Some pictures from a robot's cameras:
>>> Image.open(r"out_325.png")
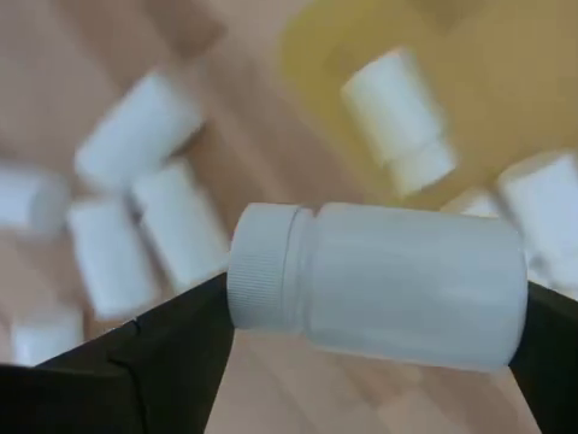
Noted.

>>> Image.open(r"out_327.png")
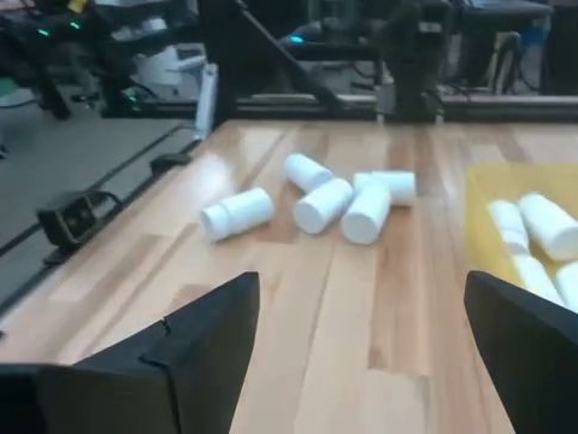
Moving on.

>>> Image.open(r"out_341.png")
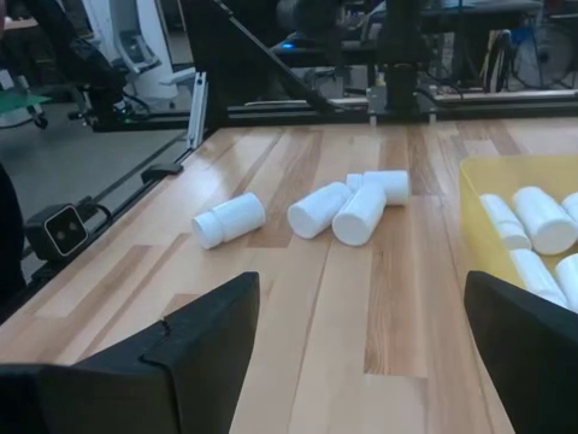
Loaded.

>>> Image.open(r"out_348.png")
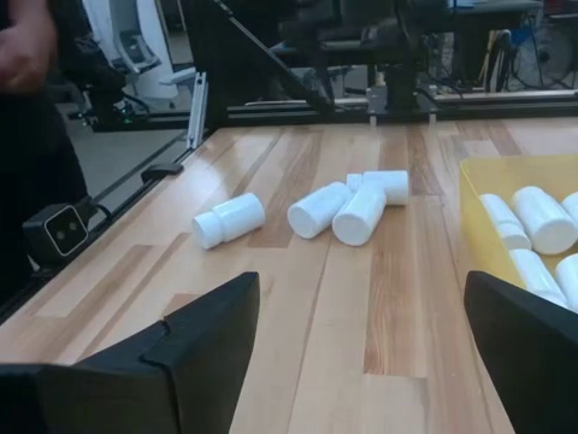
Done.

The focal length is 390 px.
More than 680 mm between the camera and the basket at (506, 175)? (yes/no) no
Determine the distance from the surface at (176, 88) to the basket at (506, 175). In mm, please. 3644 mm
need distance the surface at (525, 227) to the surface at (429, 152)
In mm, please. 250 mm
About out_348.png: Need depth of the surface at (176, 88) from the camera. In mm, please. 3624 mm
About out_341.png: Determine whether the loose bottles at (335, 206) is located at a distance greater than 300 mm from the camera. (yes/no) yes
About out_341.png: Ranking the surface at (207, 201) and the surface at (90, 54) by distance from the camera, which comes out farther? the surface at (90, 54)
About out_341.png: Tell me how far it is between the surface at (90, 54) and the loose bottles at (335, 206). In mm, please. 641 mm
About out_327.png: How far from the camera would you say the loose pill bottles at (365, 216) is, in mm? 381 mm
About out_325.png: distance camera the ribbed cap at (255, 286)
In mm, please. 93 mm
